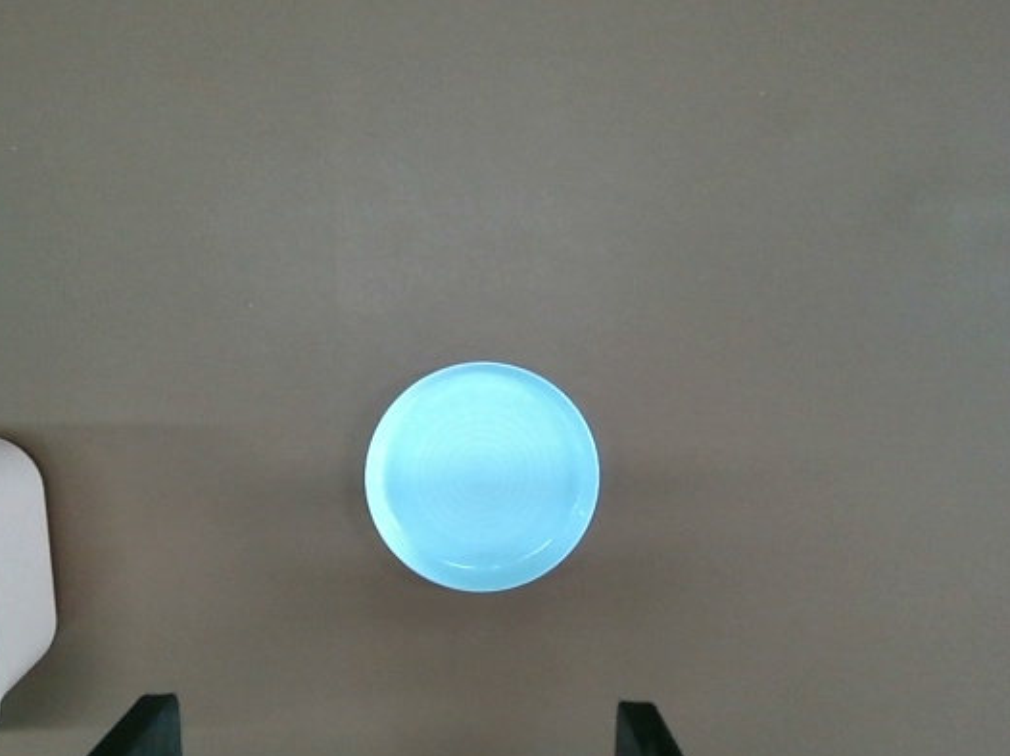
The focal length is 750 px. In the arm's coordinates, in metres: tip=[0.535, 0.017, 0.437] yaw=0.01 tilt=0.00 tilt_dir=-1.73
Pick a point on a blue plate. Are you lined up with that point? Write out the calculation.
Blue plate: at (480, 469)
Going straight down, the gripper lands at: (435, 457)
Offset right in the image ≈ 0.037 m
Offset up in the image ≈ -0.010 m
Image right, in the arm's axes = (cos(yaw), sin(yaw)) = (cos(0.01), sin(0.01)) = (1.000, 0.010)
Image up, in the arm's axes = (-sin(yaw), cos(yaw)) = (-0.010, 1.000)
Move = offset right × image right + offset up × image up = 0.037 × (1.000, 0.010) + (-0.010) × (-0.010, 1.000) = (0.037, -0.010) m
New position = tip + move = (0.535, 0.017) + (0.037, -0.010) = (0.572, 0.007) m
Length of the move = √(0.037² + (-0.010)²) = 0.038 m
Lined up (within 0.02 m)? 0.038 ≥ 0.02, so no
